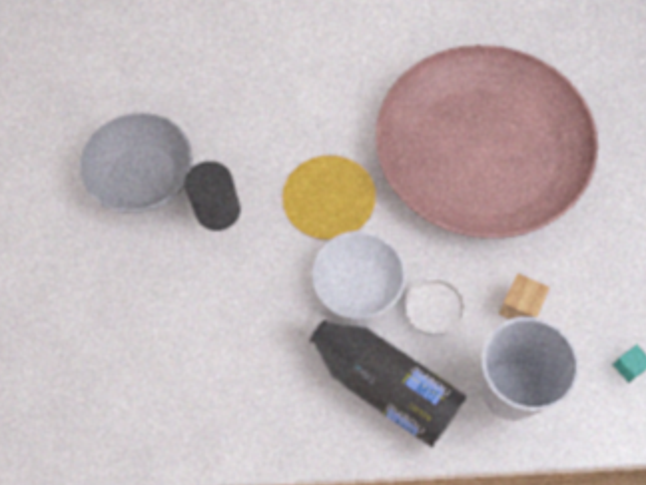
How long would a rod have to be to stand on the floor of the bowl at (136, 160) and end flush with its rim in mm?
around 28 mm
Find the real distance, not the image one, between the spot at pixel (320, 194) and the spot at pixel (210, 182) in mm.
around 127 mm
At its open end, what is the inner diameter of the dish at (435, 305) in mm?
around 59 mm
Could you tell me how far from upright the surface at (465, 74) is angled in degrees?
around 63 deg
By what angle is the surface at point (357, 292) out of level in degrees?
around 1 deg
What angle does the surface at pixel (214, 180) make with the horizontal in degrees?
around 0 deg
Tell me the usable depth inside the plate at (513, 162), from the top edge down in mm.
around 29 mm
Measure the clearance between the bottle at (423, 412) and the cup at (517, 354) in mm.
around 16 mm
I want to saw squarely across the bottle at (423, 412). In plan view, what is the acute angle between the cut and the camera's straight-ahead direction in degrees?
around 37 deg
